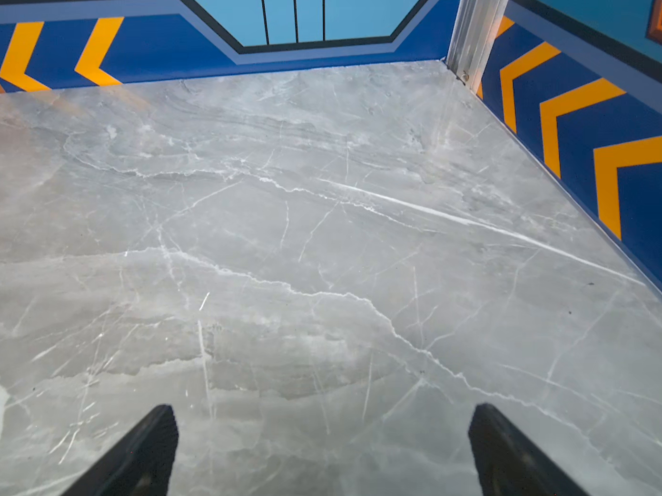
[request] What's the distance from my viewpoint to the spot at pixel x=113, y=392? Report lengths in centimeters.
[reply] That's 16.5 cm.
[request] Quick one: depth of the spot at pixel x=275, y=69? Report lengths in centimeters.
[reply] It's about 41.9 cm away.
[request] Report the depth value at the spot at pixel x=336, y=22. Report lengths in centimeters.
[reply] Roughly 39.7 cm.
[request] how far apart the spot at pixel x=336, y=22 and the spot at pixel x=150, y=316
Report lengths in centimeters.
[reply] Estimated: 38.6 cm.
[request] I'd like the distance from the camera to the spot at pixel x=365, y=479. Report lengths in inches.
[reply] I'd say 5.7 in.
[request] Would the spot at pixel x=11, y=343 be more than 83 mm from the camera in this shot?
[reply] Yes
